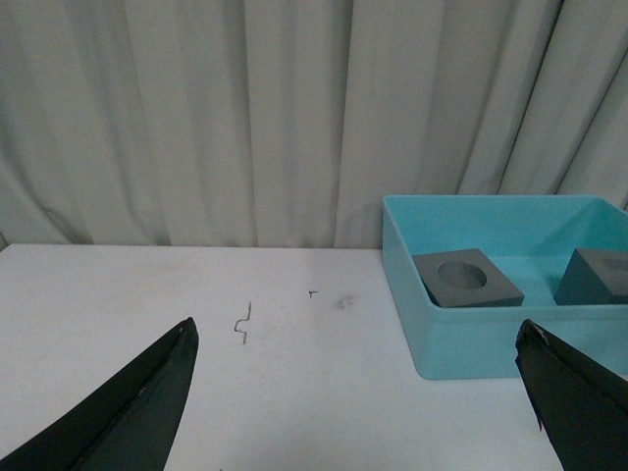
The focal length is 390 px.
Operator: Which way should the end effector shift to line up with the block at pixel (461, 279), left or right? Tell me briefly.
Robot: To center on the block at pixel (461, 279), the arm must translate right.
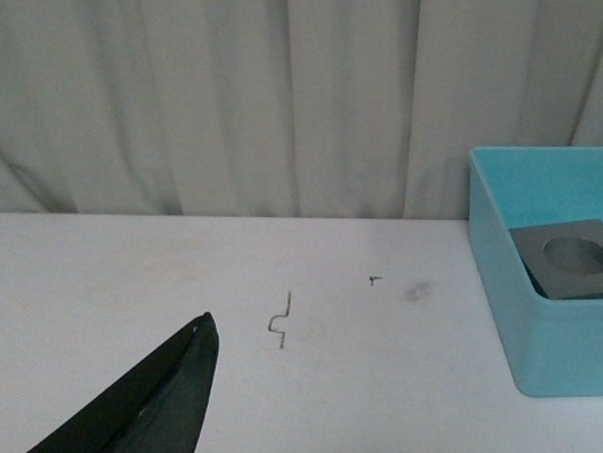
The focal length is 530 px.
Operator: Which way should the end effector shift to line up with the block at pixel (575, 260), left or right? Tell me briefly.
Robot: To center on the block at pixel (575, 260), the arm must translate right.
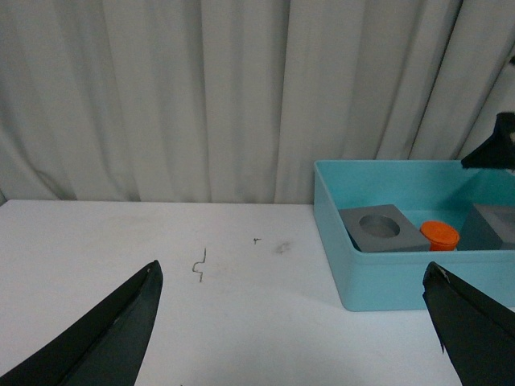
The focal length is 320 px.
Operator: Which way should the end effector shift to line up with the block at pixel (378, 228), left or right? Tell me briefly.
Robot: To center on the block at pixel (378, 228), the arm must translate right.
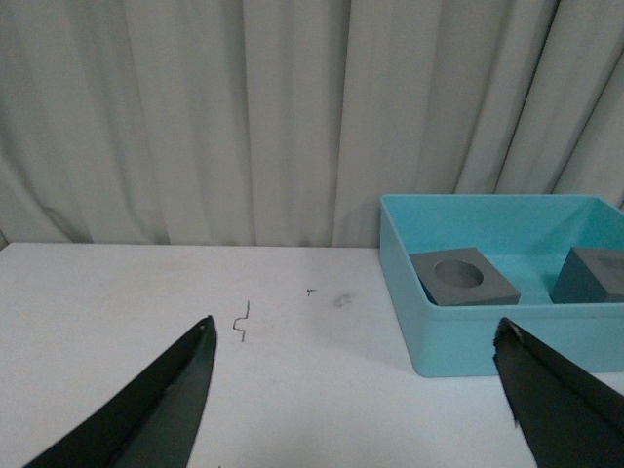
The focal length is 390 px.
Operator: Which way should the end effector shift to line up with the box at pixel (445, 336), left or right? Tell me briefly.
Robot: To center on the box at pixel (445, 336), the arm must translate right.
